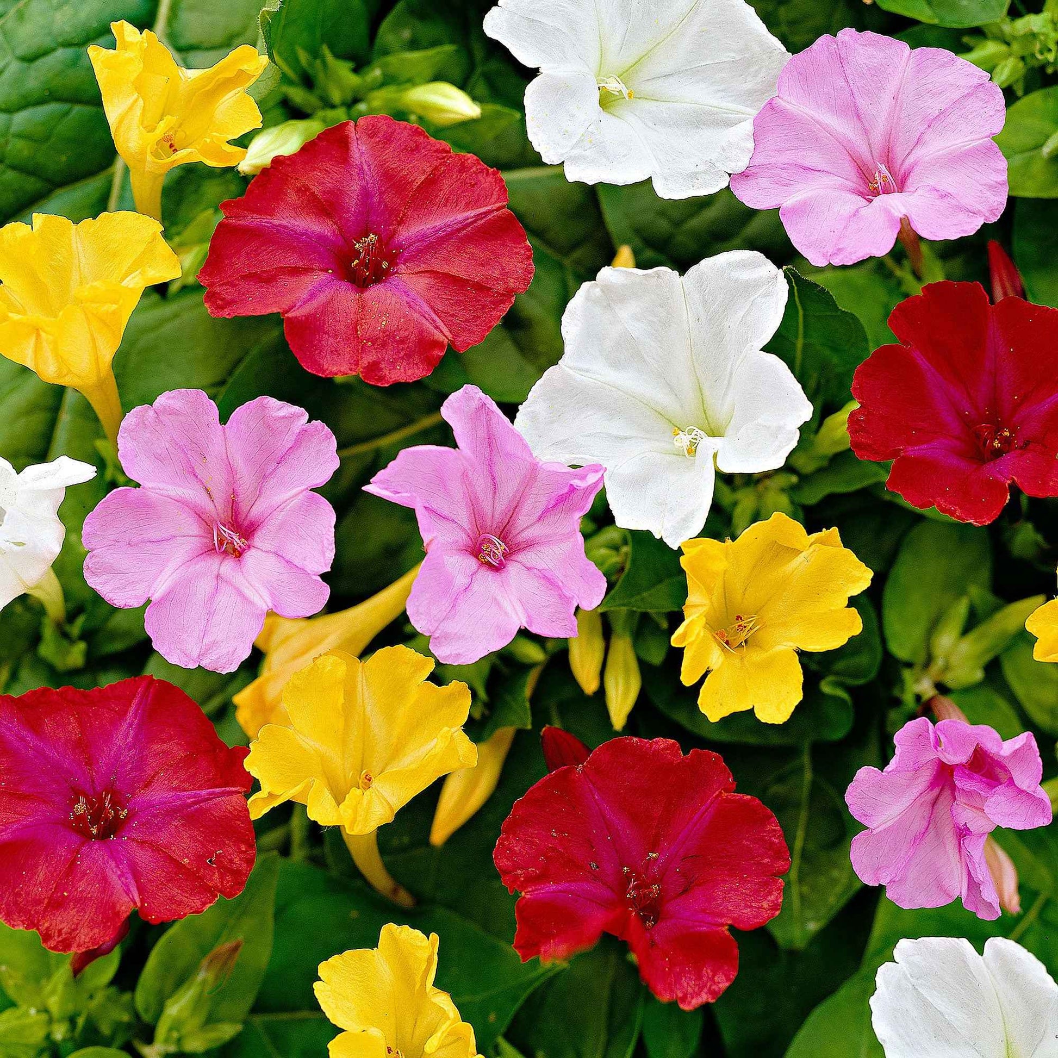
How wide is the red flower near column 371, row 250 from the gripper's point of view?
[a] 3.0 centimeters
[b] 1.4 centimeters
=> [a] 3.0 centimeters
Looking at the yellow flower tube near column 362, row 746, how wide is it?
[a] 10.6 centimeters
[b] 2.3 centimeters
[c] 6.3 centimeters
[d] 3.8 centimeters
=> [b] 2.3 centimeters
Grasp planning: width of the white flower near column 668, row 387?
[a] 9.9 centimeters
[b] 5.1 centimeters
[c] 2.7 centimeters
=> [c] 2.7 centimeters
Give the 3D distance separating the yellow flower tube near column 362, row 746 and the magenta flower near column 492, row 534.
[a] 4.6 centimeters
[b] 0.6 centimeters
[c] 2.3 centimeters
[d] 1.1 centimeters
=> [c] 2.3 centimeters
